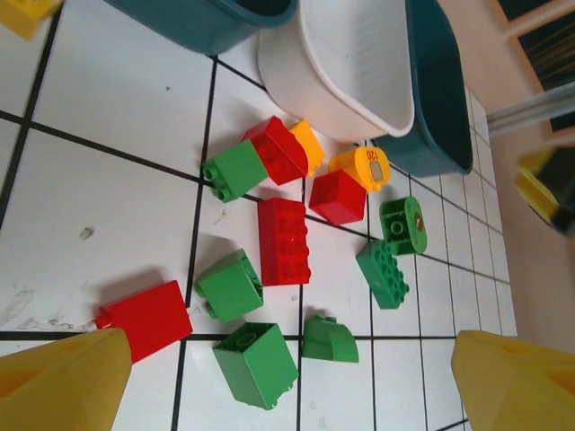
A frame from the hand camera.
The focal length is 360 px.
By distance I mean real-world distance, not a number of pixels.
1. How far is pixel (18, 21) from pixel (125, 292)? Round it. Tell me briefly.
Close to 14 cm.
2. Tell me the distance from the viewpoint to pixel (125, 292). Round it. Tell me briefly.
Somewhere near 19 cm.
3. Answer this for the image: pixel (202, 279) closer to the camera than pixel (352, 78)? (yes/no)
yes
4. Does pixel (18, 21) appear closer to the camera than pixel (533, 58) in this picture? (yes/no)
yes
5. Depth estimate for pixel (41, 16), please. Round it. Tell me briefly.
Around 18 cm.
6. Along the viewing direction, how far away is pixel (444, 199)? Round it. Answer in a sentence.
It's 53 cm away.
